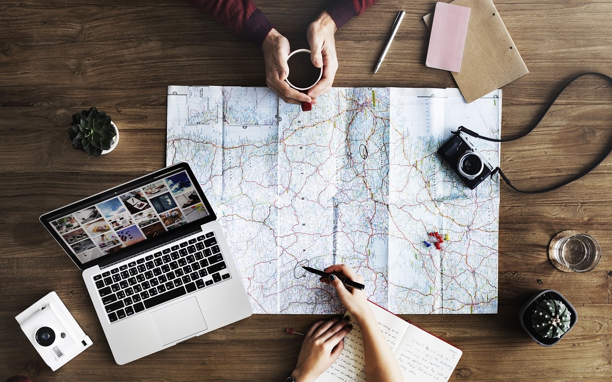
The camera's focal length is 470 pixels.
In this image, the depth of the silver pen at pixel (x=390, y=38) is roughly 101.8 cm.
Width-wise, the silver laptop comes in at 32.3 cm.
Of the silver pen at pixel (x=390, y=38) and the laptop keyboard, the bigger one in real life is the laptop keyboard.
The physical length of the black pen at pixel (x=341, y=278) comes to roughly 13.9 cm.
For the silver pen at pixel (x=390, y=38), the width is 0.9 cm.
The breadth of the white instant camera at pixel (x=53, y=331) is about 14.0 cm.
